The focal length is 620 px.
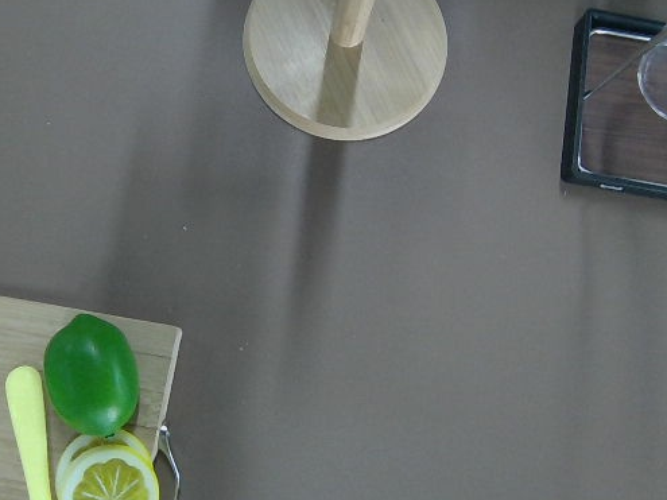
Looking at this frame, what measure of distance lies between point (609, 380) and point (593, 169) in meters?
0.150

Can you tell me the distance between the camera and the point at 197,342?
1.366 feet

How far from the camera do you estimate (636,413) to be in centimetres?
43.6

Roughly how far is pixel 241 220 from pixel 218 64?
0.119 m

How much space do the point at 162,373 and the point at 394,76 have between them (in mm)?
262

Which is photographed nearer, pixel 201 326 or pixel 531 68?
pixel 201 326

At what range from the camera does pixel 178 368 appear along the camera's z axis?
412 mm

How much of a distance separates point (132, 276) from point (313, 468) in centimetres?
17.6

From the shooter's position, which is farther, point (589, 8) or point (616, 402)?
point (589, 8)

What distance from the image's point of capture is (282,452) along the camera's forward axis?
0.409 metres

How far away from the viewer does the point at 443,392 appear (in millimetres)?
426

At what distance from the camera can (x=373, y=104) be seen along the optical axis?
0.447 metres

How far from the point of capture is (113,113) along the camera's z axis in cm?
43.9

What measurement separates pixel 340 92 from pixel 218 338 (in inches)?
7.63

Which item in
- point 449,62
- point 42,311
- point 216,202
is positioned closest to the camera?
point 42,311

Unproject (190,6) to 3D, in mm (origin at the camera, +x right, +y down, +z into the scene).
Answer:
(-107, -183, 459)

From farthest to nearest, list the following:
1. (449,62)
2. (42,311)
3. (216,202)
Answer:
(449,62)
(216,202)
(42,311)

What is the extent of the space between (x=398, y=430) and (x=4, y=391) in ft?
0.834

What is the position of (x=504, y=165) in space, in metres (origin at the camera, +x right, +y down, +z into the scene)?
(0.124, -0.062, 0.459)

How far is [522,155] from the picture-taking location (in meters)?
0.462

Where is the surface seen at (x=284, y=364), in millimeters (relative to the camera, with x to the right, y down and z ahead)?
(-33, 77, 420)

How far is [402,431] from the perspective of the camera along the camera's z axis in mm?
419
